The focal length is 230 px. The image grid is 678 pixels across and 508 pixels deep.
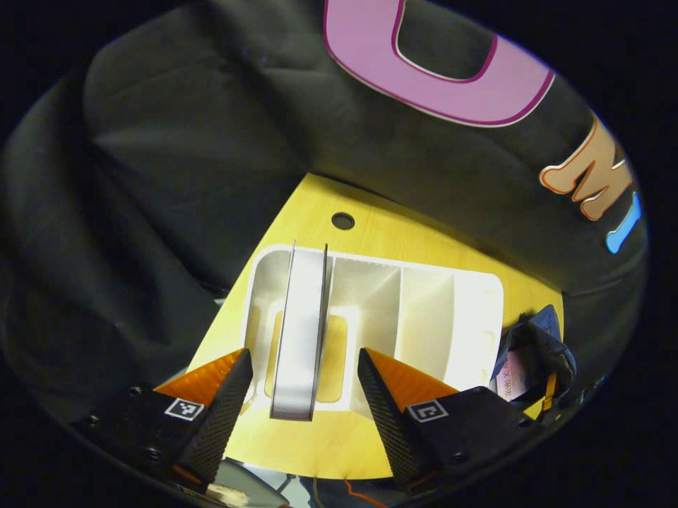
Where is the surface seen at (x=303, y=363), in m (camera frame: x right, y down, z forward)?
(-0.024, 0.093, 0.150)

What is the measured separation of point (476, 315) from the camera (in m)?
0.290

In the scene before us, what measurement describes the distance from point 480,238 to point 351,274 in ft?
1.360

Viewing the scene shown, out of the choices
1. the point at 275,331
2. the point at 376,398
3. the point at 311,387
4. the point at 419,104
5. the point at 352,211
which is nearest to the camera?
the point at 376,398

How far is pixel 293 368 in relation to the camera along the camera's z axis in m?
0.147

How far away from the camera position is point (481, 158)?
29.2 cm

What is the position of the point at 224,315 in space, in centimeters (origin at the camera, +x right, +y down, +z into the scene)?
(-19.0, 11.7, 33.1)

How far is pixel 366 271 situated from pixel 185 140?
0.455m

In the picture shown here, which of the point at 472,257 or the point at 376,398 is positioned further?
the point at 472,257

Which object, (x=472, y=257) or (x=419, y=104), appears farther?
(x=472, y=257)

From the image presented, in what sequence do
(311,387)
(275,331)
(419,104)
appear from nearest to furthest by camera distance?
(311,387)
(419,104)
(275,331)

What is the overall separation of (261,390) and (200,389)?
296mm

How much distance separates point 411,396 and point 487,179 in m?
0.413

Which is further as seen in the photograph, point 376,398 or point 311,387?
point 311,387

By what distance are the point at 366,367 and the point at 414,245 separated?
0.469m

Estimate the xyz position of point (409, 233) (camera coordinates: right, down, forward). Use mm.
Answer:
(184, -59, 561)

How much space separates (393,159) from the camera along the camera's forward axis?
392mm

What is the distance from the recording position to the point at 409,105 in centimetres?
25.4

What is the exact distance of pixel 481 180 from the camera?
337 mm

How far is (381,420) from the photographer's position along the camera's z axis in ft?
0.256

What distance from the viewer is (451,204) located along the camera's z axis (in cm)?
44.5

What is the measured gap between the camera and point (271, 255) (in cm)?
25.1

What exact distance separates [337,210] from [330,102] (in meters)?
0.305
